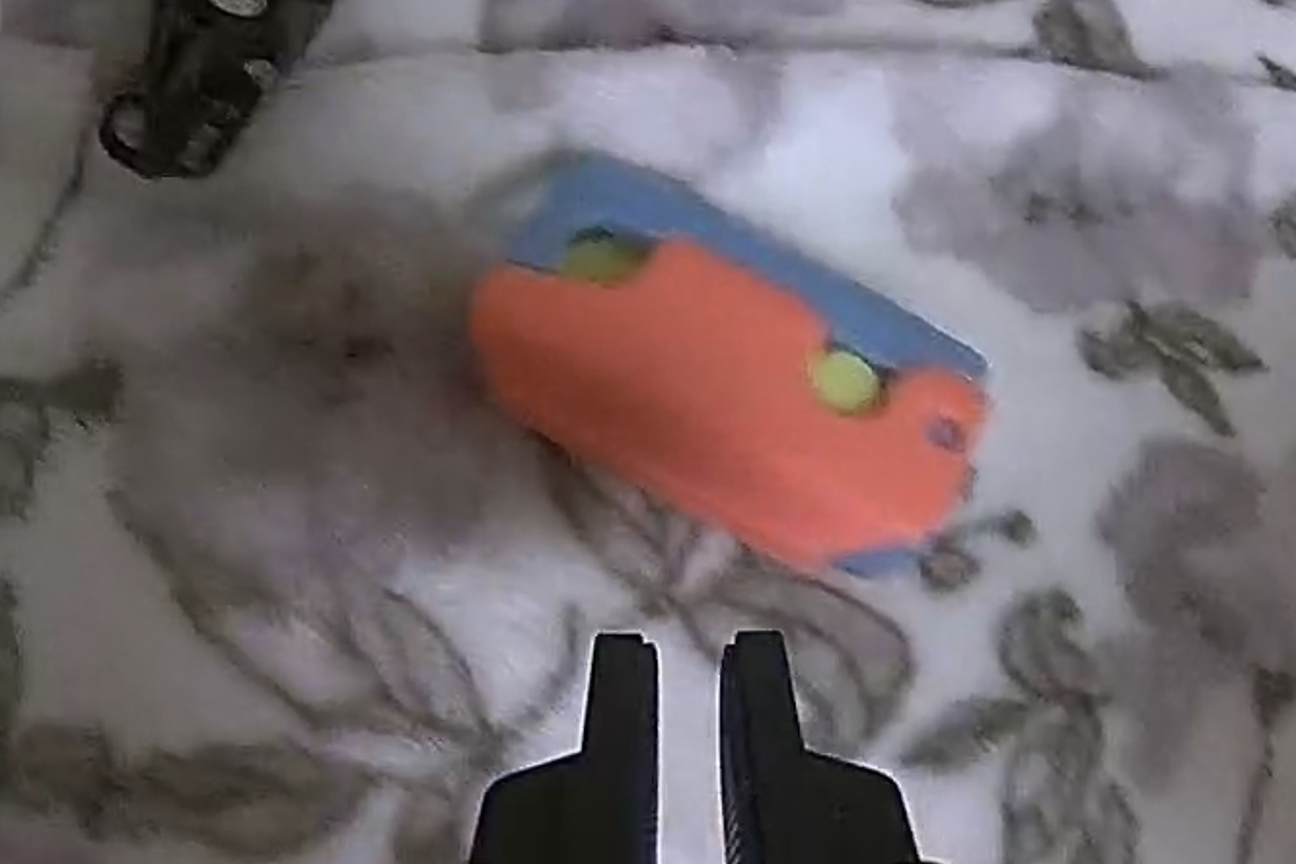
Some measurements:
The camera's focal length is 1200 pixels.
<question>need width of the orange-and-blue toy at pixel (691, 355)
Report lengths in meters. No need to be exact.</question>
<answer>~0.04 meters</answer>
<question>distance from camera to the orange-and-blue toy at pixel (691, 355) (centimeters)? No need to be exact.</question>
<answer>~16 centimeters</answer>
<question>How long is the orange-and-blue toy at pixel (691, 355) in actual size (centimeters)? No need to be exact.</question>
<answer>~7 centimeters</answer>
